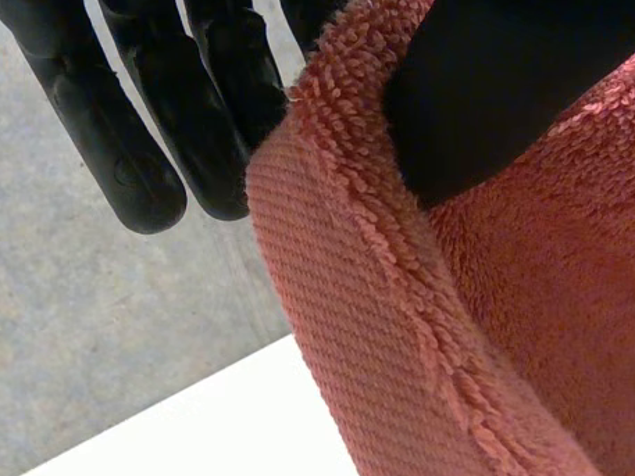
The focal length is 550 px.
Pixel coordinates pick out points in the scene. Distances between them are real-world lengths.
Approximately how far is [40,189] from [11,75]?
13.6cm

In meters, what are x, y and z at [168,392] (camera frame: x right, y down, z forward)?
(-0.195, 0.202, 0.709)

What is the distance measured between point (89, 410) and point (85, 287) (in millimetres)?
152

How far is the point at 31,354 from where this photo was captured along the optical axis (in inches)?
24.99

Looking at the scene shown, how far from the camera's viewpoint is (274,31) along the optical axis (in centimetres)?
75.5

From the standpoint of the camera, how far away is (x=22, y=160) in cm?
62.1

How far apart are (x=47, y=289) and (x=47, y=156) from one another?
16.0cm

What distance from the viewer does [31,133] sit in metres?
0.624

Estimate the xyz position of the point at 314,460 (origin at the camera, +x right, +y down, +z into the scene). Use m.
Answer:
(-0.003, 0.199, 0.491)

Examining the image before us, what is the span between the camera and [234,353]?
0.748 meters

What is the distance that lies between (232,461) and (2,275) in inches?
13.56

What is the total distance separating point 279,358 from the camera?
71.2 cm

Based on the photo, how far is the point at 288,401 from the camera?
1.961 feet

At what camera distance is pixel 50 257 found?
2.099 ft

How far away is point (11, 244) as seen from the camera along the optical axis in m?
0.620

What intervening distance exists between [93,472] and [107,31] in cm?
51.8

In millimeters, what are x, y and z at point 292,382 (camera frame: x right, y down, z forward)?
(-30, 168, 639)

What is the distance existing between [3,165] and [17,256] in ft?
0.350
